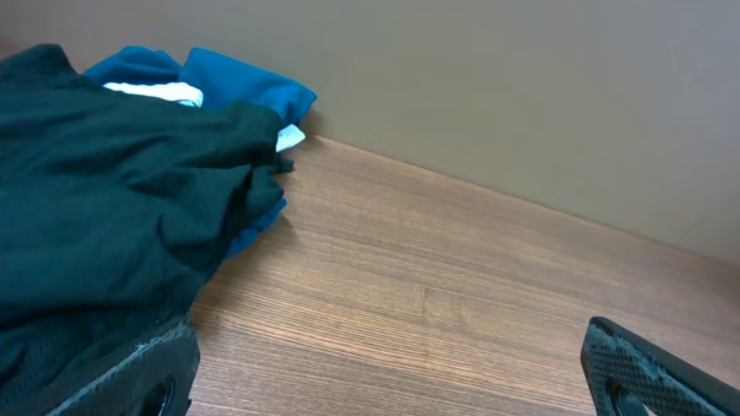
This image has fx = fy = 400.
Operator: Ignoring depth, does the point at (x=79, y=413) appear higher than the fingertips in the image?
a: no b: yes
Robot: a
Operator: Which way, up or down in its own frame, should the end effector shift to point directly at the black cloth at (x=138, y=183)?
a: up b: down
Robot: b
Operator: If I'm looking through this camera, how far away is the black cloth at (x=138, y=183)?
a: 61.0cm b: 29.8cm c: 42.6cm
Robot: b
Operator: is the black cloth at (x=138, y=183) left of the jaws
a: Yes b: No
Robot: a
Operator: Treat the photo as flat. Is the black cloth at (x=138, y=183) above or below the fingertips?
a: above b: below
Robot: a
